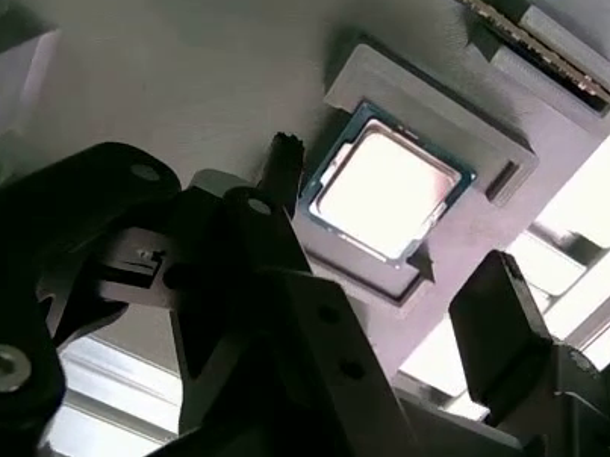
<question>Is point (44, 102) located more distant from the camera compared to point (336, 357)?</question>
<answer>Yes</answer>
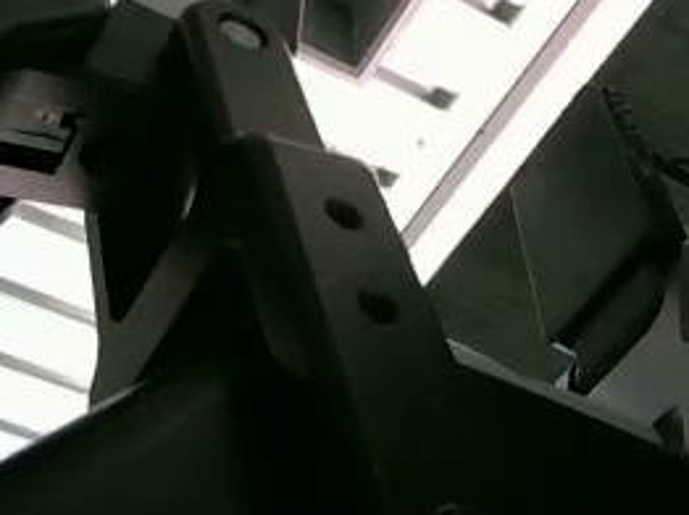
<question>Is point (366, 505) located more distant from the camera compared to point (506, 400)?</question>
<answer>No</answer>
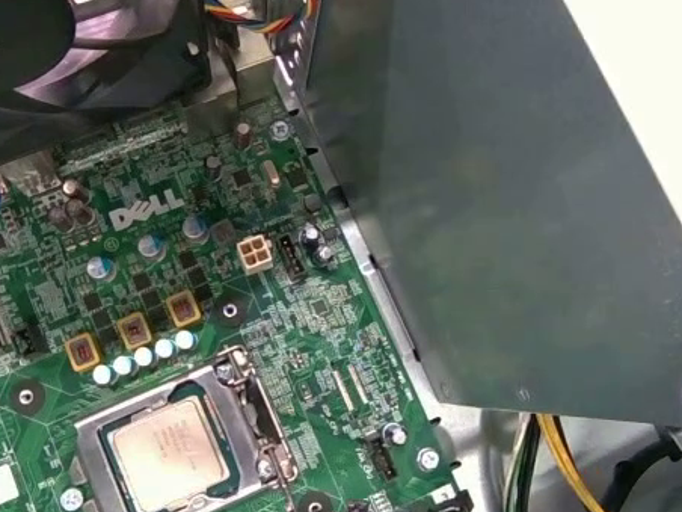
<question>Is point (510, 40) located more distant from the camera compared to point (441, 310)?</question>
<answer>No</answer>
